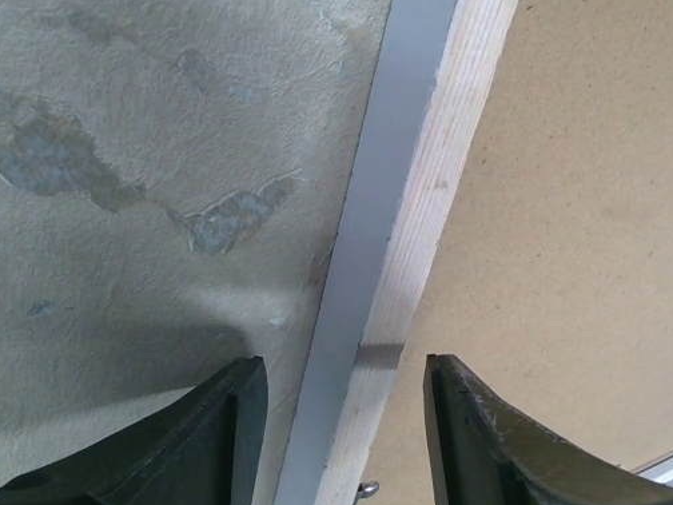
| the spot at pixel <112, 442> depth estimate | 9.0 centimeters. |
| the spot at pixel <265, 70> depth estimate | 11.4 centimeters. |
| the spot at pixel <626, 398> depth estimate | 30.1 centimeters. |
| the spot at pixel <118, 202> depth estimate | 11.4 centimeters. |
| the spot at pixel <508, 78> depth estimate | 14.2 centimeters. |
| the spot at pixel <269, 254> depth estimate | 13.7 centimeters. |
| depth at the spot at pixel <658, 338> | 27.9 centimeters. |
